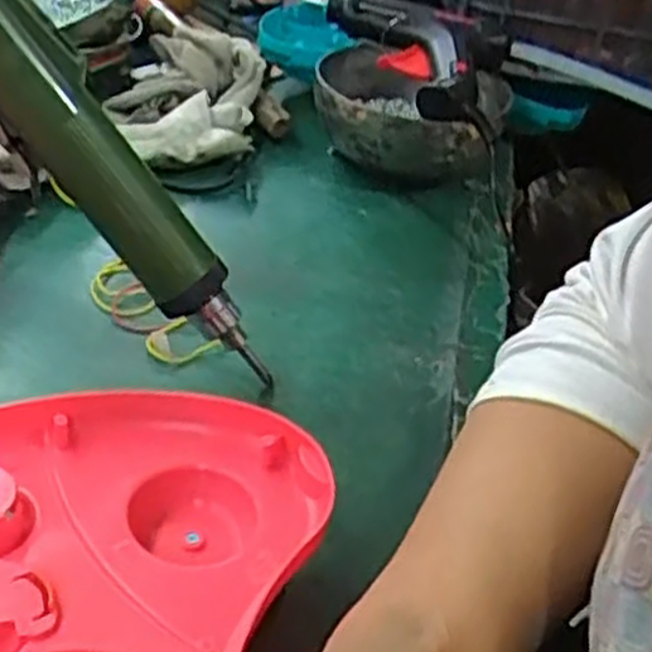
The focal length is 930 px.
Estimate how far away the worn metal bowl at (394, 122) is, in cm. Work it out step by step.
Endpoints: (326, 55), (469, 175)
Real size ≈ 14.2 cm
Apparent size = sqrt((469 - 326)^2 + (175 - 55)^2) = 187 px
Depth = focal length * real size / apparent size = 930 * 14.2 / 187 = 70.6 cm
